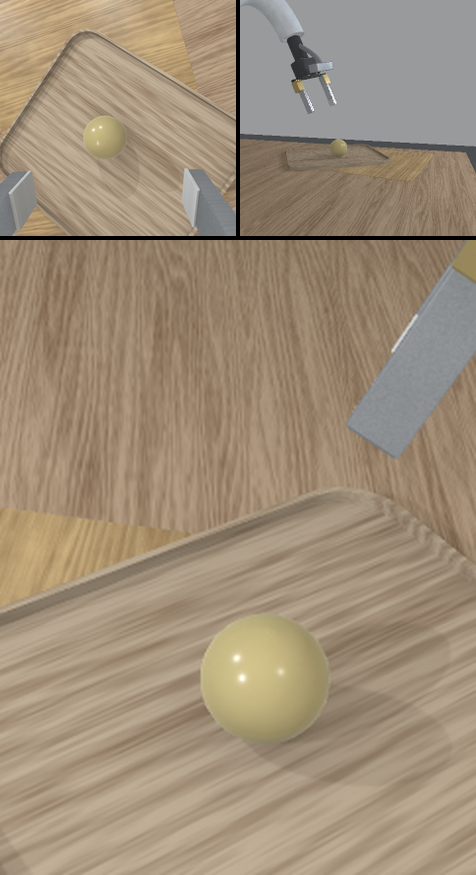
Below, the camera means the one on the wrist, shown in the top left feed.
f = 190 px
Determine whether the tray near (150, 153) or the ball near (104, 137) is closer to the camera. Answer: the ball
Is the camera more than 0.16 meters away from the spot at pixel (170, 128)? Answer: yes
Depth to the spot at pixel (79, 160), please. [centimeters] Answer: 28.0 centimeters
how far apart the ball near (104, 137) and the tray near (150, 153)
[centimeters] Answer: 7.6 centimeters
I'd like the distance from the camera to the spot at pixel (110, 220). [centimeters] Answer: 26.2 centimeters
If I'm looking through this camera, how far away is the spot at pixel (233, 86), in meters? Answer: 0.239 meters
